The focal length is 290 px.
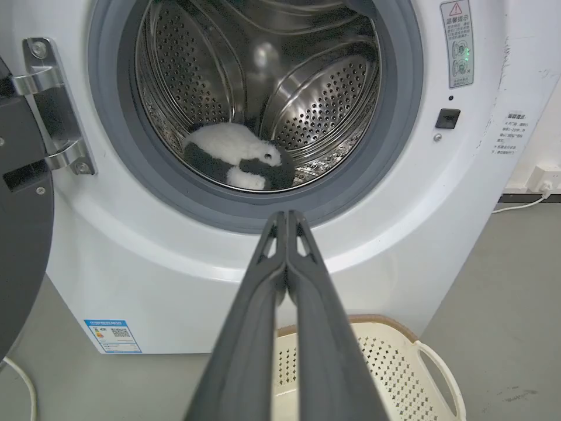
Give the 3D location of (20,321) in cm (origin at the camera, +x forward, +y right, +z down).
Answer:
(30.5, -27.7, 11.8)

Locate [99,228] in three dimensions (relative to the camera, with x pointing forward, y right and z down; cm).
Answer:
(36.5, -22.8, 2.3)

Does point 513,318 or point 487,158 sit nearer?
point 487,158

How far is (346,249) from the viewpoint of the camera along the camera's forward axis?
0.412 metres

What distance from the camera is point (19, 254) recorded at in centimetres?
28.2

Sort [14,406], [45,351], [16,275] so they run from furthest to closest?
[45,351] > [14,406] > [16,275]

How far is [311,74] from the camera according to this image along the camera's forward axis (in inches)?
24.80

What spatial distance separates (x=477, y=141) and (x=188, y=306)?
0.457 metres

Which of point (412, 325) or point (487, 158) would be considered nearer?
point (487, 158)

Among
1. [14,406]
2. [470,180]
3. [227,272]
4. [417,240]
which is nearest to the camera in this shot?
[470,180]

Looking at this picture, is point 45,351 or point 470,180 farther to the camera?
point 45,351

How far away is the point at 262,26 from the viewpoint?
567 millimetres

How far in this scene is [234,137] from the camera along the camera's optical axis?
1.746 ft

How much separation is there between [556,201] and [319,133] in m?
1.032

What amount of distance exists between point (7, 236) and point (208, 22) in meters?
0.519

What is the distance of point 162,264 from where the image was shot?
403mm

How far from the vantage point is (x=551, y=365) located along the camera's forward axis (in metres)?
0.553

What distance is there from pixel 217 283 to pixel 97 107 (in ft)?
0.882

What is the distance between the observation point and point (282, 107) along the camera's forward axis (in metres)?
0.674

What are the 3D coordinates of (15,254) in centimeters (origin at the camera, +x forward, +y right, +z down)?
(27.8, -25.8, 4.2)

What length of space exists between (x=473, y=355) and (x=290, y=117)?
0.664 m

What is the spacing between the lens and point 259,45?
0.592 meters

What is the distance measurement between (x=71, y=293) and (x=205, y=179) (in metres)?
0.264
